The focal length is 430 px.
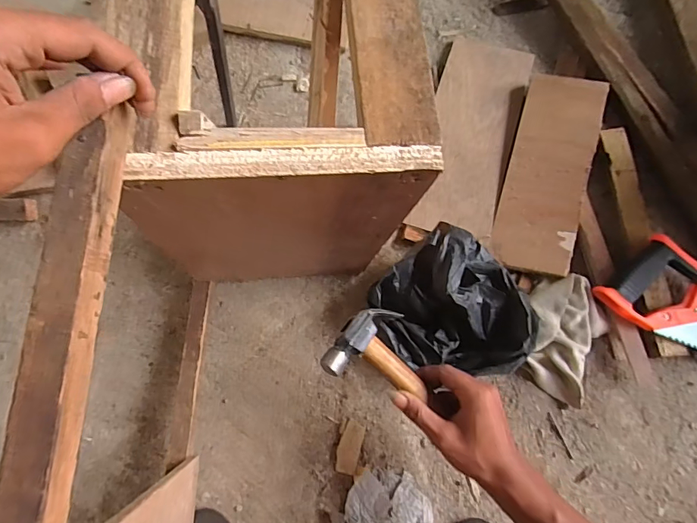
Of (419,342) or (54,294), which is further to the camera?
(419,342)

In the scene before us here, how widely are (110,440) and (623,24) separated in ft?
3.259

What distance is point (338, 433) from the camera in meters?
0.542

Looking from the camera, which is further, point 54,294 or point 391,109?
point 391,109

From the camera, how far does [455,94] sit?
2.162 ft

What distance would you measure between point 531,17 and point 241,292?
25.50 inches

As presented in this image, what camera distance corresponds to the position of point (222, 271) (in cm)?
51.7

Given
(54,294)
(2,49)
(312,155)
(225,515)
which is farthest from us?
(225,515)

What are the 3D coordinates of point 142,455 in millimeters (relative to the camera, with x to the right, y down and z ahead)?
(-260, 244, 542)

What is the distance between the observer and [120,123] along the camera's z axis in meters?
0.245

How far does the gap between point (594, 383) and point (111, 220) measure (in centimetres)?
57.7

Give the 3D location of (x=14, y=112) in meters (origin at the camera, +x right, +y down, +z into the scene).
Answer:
(-0.145, -0.065, 0.182)

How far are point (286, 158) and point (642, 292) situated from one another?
51.6 cm

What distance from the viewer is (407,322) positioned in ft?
1.754

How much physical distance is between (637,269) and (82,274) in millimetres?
604

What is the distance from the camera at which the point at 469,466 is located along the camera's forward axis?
0.405 m

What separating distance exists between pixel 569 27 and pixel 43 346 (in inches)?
31.97

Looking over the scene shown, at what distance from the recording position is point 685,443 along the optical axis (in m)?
0.542

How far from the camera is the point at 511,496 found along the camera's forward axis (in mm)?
392

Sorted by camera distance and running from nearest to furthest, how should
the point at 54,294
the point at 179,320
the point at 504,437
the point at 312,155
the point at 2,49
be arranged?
1. the point at 2,49
2. the point at 54,294
3. the point at 312,155
4. the point at 504,437
5. the point at 179,320

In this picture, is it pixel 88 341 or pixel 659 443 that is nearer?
pixel 88 341

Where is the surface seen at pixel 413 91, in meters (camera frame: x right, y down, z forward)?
(0.045, -0.118, 0.293)

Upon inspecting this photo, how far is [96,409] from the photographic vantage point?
547 mm
